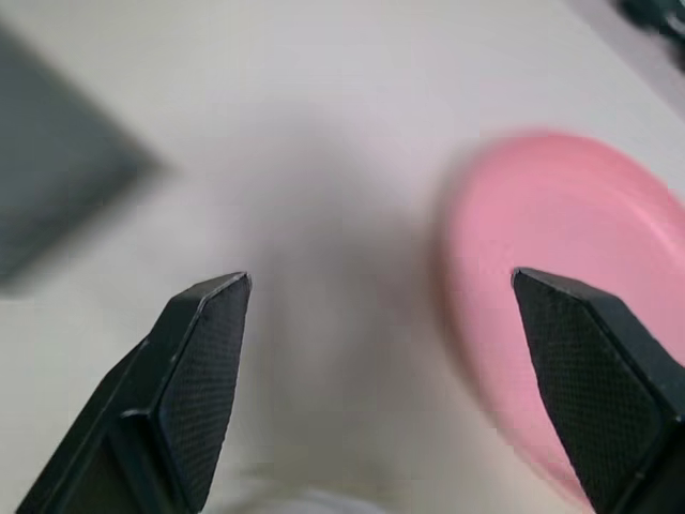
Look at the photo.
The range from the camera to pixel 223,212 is 17 centimeters.
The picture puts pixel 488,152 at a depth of 25 centimeters.
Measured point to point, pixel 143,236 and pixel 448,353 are 13 centimeters apart.
